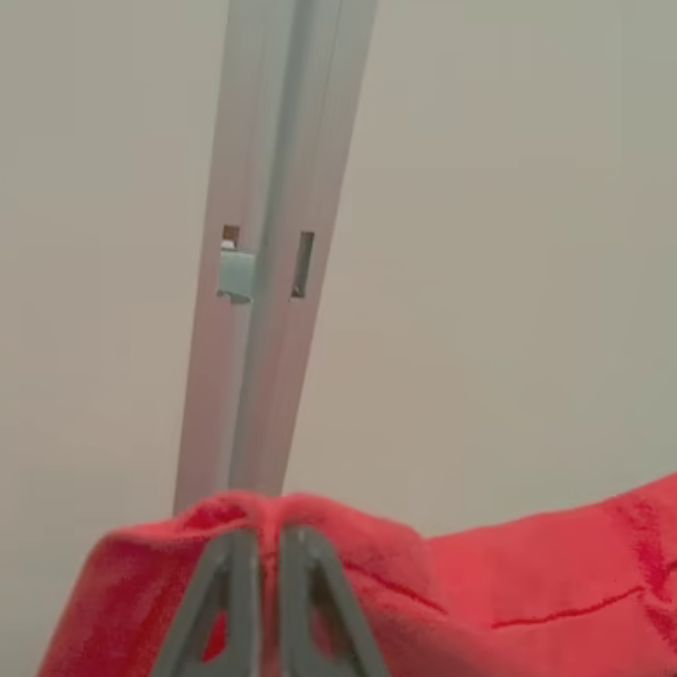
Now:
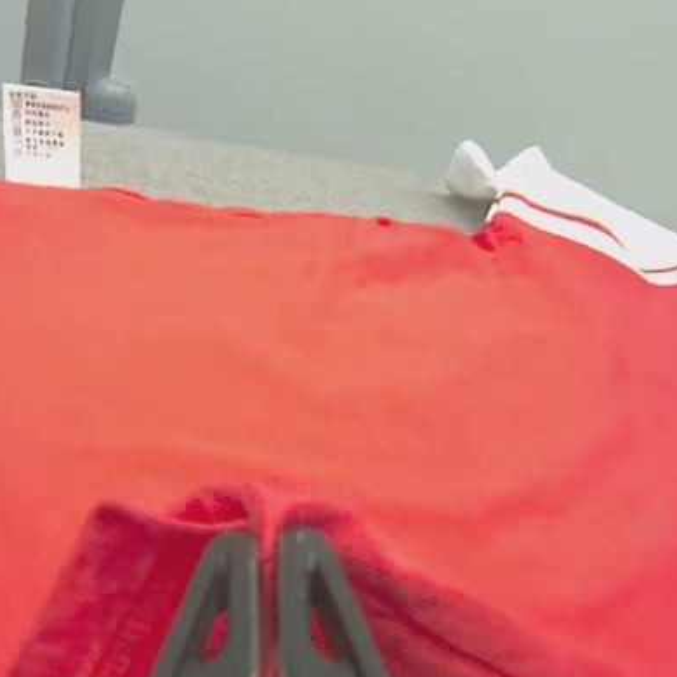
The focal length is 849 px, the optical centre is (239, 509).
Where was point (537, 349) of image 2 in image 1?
out of view
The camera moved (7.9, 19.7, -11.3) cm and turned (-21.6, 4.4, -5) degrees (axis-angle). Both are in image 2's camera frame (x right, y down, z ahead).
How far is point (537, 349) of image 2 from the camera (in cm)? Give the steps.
Match in image 1: out of view, so can't triangulate
Depth by eye ~ 32.7 cm
